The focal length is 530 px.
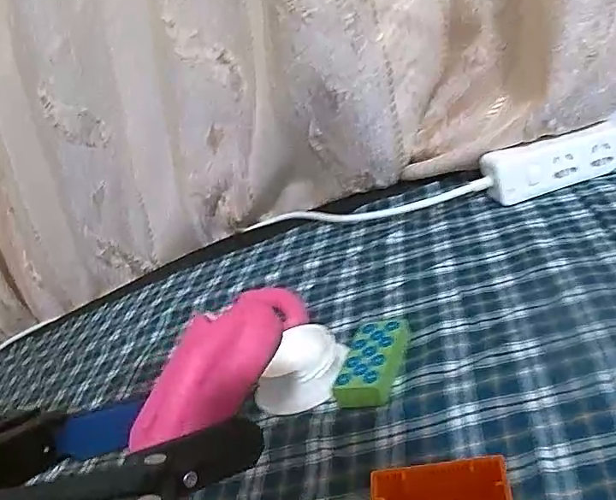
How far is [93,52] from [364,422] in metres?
0.507

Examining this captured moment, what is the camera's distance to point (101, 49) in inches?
21.10

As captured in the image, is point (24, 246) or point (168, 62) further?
point (24, 246)

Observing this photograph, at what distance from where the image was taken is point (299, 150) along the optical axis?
537 mm

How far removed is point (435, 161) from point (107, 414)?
404mm

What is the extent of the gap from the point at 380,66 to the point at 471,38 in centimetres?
11.4

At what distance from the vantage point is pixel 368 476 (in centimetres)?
22.9

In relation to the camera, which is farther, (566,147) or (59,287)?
(59,287)

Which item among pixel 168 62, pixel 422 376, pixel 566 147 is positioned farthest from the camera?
pixel 168 62

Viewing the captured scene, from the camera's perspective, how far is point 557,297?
0.956 feet

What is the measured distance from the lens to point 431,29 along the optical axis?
46.2 cm

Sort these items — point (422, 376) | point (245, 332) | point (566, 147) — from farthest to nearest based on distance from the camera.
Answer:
point (566, 147) > point (422, 376) > point (245, 332)

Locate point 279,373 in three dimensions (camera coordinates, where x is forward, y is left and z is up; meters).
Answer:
(0.300, 0.017, -0.070)

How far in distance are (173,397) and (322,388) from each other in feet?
0.438

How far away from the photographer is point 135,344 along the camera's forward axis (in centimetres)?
49.2

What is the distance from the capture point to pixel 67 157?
1.920 feet

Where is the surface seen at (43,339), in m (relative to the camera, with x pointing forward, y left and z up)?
(0.660, 0.370, -0.093)

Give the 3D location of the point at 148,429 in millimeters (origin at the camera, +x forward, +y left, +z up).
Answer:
(183, 62, -61)

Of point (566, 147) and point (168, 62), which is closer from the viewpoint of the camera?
point (566, 147)

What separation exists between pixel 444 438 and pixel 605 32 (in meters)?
0.349

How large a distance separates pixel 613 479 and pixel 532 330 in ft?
0.373

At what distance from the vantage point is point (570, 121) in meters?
0.417

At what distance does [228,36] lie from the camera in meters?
0.521
